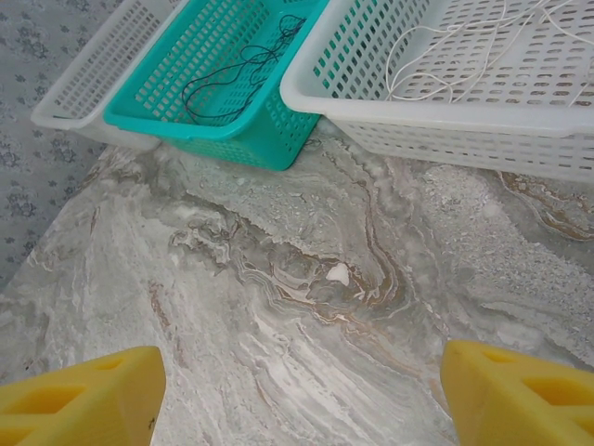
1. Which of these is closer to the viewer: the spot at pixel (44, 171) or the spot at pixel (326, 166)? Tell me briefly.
Should be the spot at pixel (326, 166).
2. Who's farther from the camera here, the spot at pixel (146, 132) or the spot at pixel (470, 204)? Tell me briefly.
Probably the spot at pixel (146, 132).
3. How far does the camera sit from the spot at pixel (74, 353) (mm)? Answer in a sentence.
It's roughly 406 millimetres from the lens.
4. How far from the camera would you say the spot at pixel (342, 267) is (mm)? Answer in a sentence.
It's 305 millimetres away.
